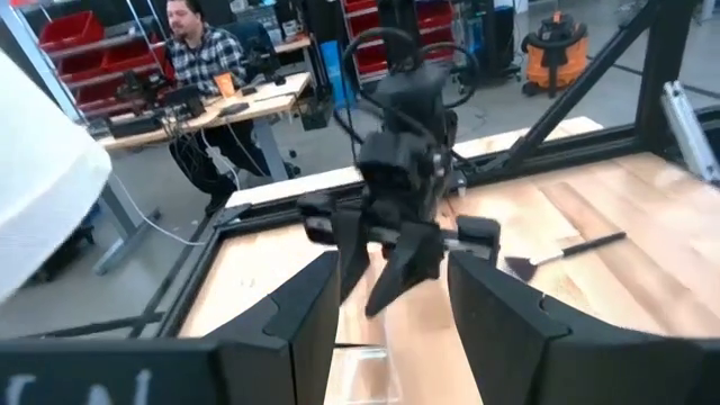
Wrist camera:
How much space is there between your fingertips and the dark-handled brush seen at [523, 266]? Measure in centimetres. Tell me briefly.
About 36.8 centimeters straight-line.
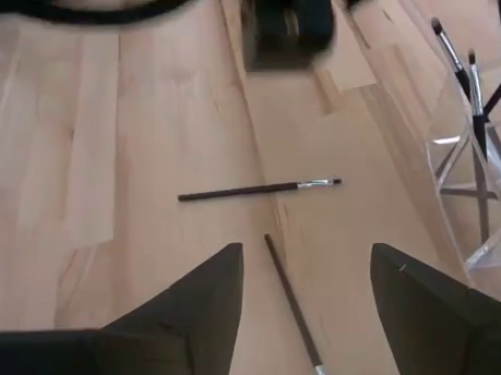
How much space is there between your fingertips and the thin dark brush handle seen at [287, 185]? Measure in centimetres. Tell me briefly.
About 20.2 centimeters straight-line.
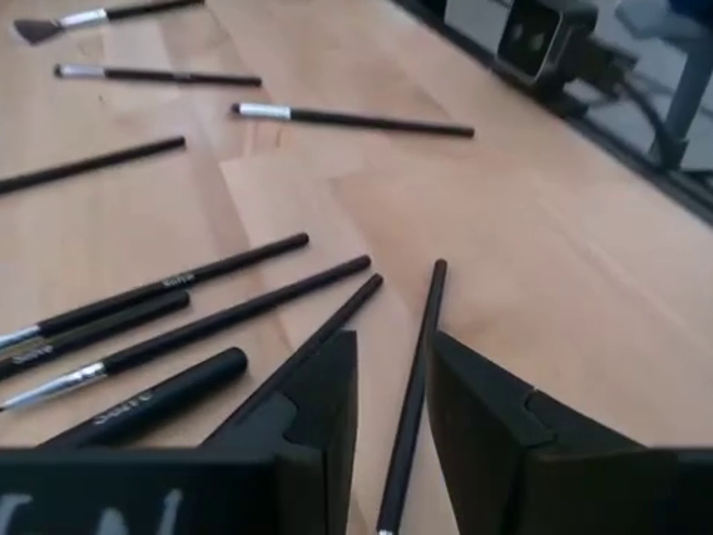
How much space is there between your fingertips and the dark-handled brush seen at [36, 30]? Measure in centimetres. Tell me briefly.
About 41.2 centimeters straight-line.
